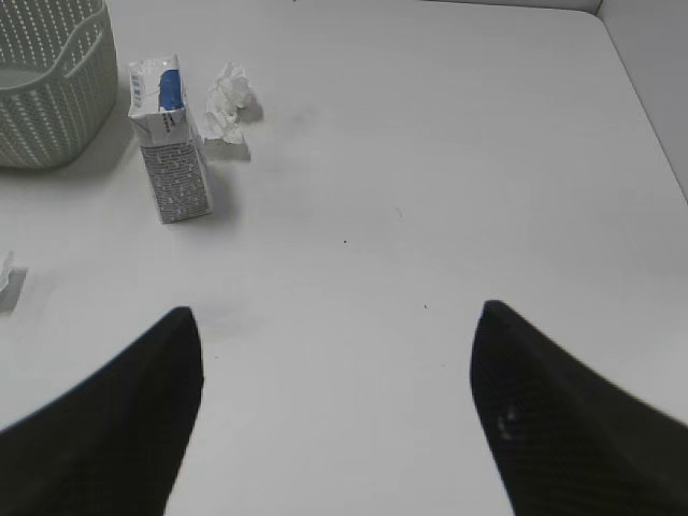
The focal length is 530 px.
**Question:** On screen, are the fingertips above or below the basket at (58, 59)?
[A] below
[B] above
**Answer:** A

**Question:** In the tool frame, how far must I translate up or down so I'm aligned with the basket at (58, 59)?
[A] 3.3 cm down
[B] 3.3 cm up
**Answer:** B

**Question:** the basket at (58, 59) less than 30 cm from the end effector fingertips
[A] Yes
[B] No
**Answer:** B

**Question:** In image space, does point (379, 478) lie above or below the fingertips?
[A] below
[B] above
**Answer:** A

